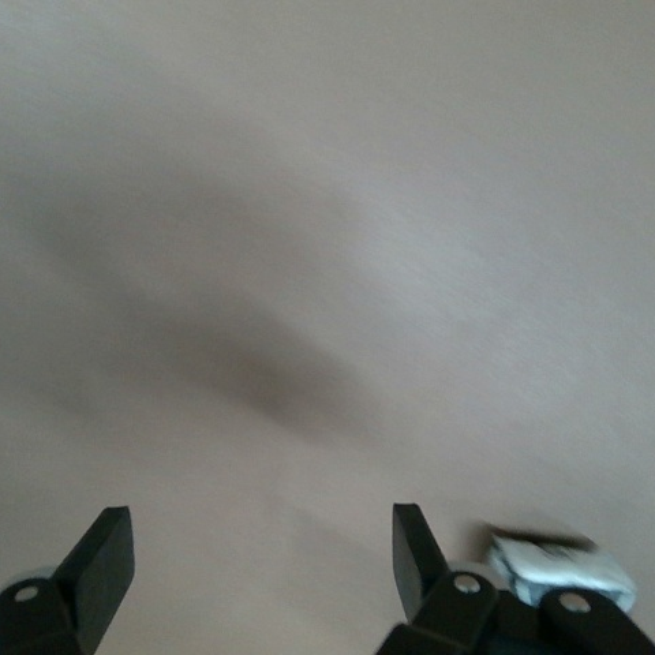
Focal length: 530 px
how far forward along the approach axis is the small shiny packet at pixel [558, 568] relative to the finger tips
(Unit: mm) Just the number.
43
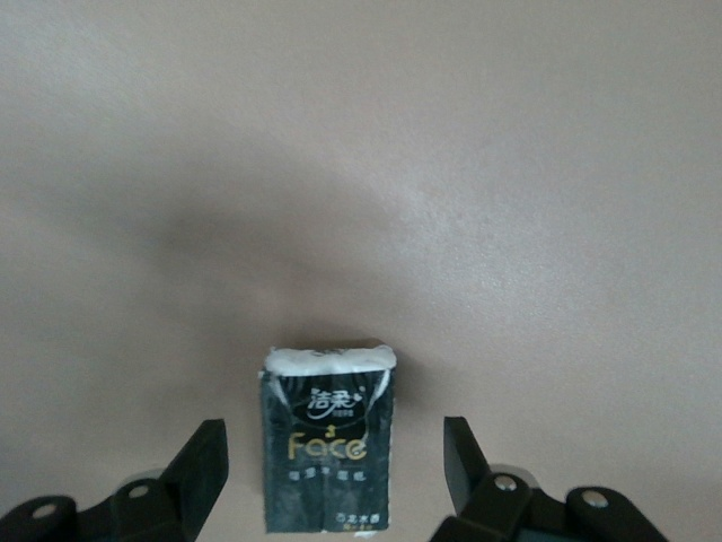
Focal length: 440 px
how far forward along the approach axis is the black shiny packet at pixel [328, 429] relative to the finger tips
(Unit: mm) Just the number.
7
